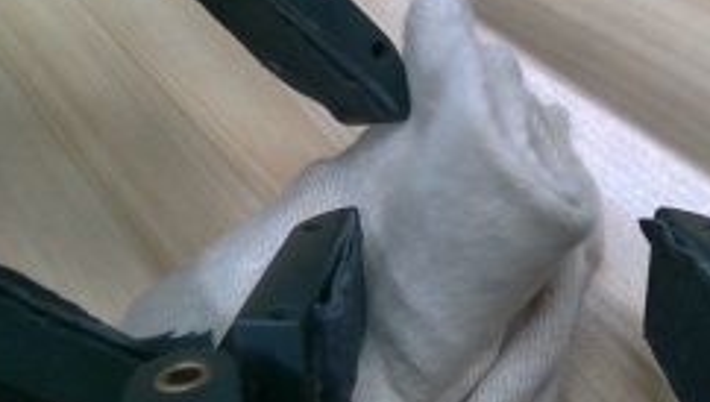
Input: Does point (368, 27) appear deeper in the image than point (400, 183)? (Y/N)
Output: Y
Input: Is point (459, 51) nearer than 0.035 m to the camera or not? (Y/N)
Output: N
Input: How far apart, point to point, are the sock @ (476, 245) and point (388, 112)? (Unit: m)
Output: 0.037 m
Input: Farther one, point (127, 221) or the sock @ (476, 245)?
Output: point (127, 221)
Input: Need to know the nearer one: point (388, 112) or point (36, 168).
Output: point (388, 112)
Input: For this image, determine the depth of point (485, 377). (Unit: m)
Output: 0.083 m
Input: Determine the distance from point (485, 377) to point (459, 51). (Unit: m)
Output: 0.042 m
